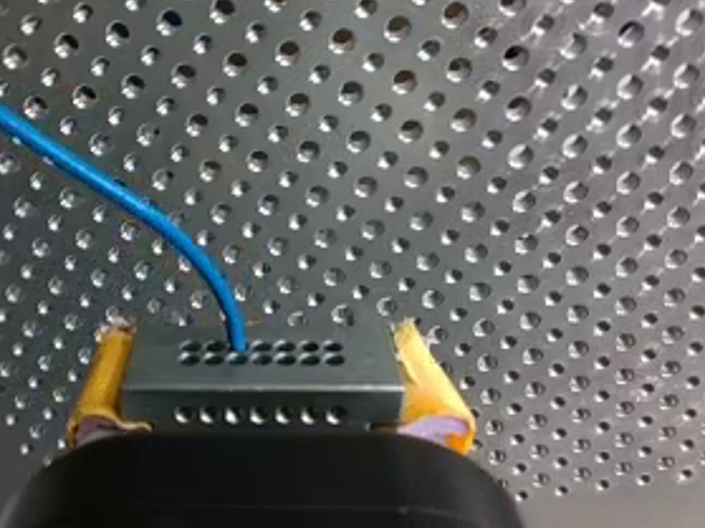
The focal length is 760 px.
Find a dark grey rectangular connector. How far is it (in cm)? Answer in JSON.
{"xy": [314, 380], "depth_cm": 11.1}
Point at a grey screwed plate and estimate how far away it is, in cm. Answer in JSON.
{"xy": [438, 112], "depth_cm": 29.2}
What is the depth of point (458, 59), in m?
0.285
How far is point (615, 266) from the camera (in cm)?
32.3
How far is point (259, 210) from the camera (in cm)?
31.6
